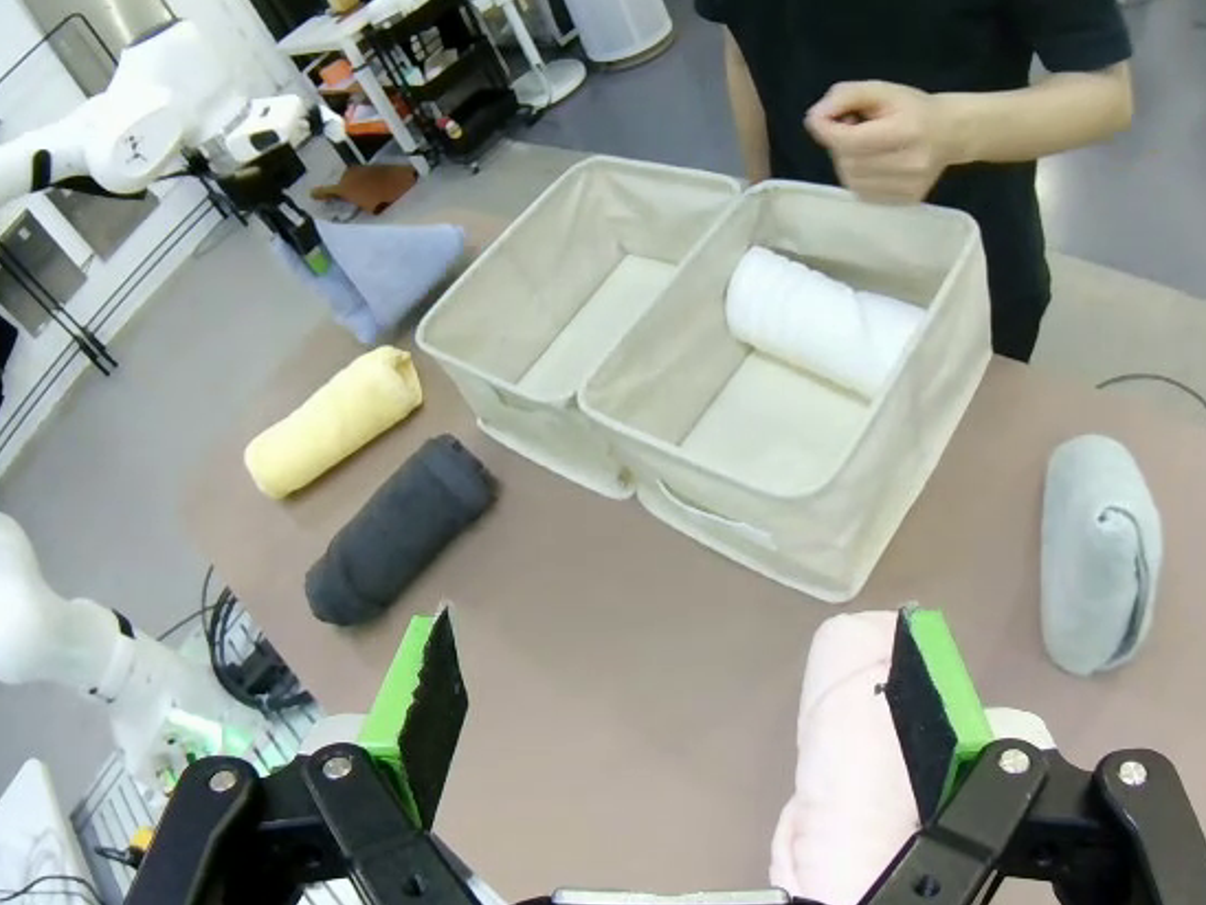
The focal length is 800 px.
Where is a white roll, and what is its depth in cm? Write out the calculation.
Pixel: (844, 334)
Edges: (797, 368), (835, 281)
Size in pixels = √((835 - 797)² + (368 - 281)²) = 95 px
Actual size ≈ 8.1 cm
Depth = focal length × actual size / size in pixels = 800 × 8.1 / 95 = 68.2 cm
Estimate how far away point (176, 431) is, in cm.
271.4
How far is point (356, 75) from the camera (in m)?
2.731
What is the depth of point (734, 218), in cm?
67.6
